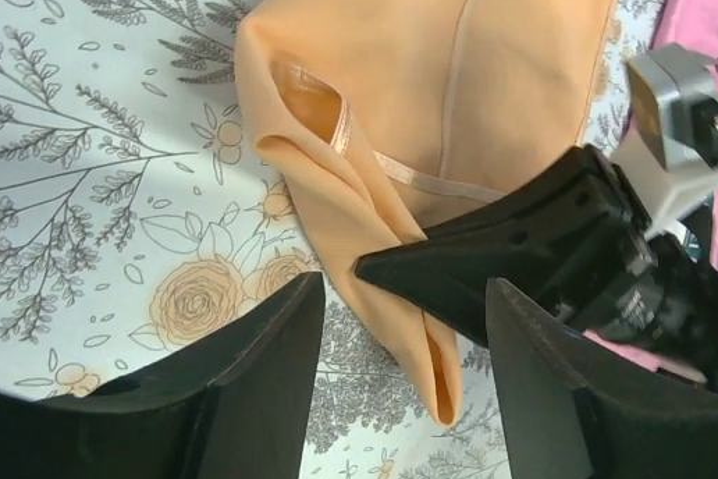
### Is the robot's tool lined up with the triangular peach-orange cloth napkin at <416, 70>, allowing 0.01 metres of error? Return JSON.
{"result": false}

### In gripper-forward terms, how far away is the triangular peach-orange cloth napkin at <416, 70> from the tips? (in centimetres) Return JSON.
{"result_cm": 15}

